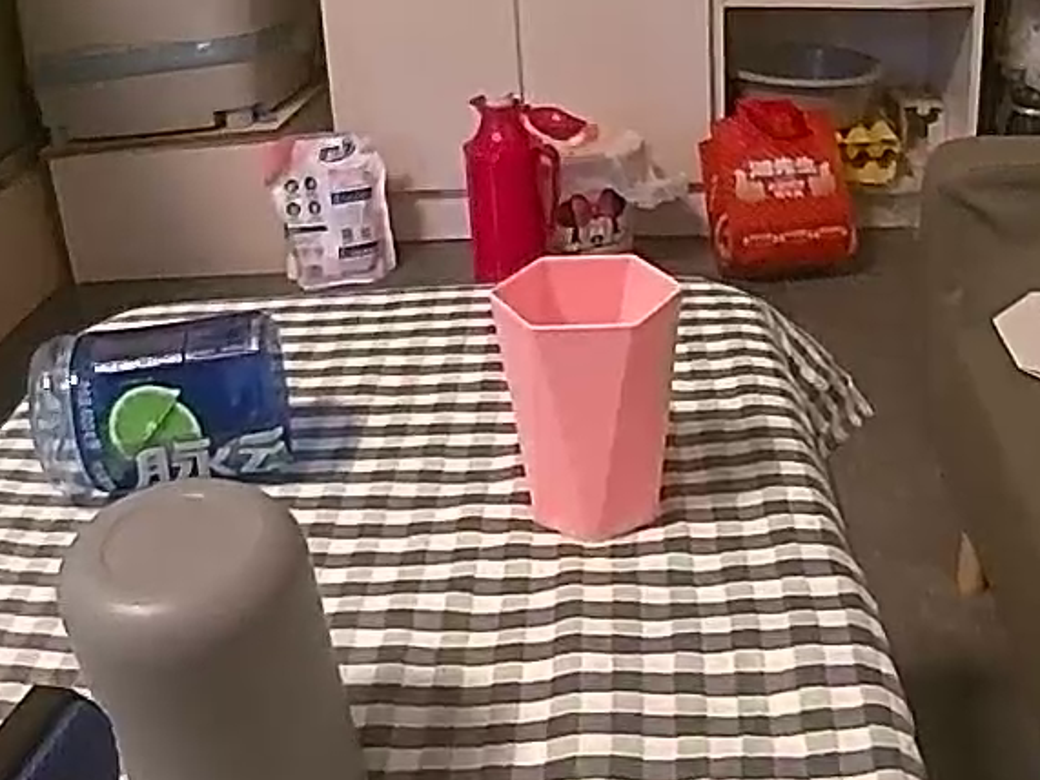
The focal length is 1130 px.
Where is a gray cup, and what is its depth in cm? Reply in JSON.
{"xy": [190, 587], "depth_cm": 25.6}
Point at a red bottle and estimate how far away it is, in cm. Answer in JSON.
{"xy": [514, 168], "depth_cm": 161.8}
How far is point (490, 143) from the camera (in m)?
1.62
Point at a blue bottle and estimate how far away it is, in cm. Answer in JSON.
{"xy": [170, 398], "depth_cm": 44.0}
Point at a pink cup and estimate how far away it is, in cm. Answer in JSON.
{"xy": [594, 390], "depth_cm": 39.2}
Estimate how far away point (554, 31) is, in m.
1.88
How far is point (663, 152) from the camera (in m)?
1.97
